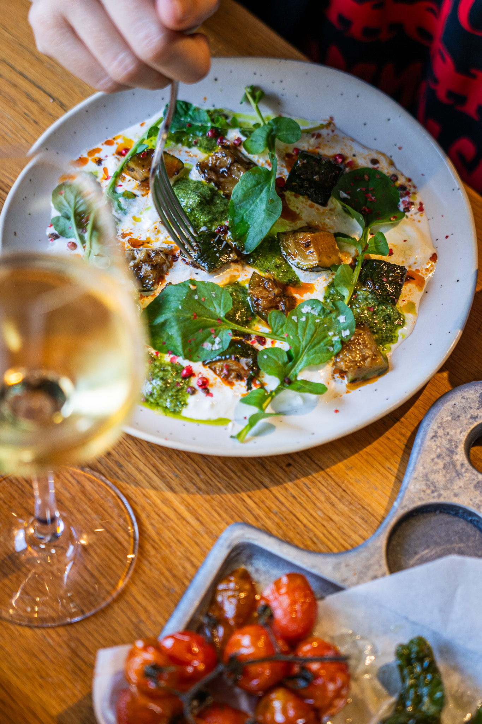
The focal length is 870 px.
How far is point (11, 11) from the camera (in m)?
0.54
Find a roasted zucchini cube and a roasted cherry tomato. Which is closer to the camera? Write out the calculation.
Roasted zucchini cube: pixel (309, 248), depth ~ 47.6 cm
Roasted cherry tomato: pixel (322, 678), depth ~ 35.2 cm
Comparison: 35.2 < 47.6
Closer to the camera: roasted cherry tomato
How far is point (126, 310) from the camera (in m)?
0.32
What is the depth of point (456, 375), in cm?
45.6
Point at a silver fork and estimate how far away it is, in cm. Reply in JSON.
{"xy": [166, 192], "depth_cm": 47.5}
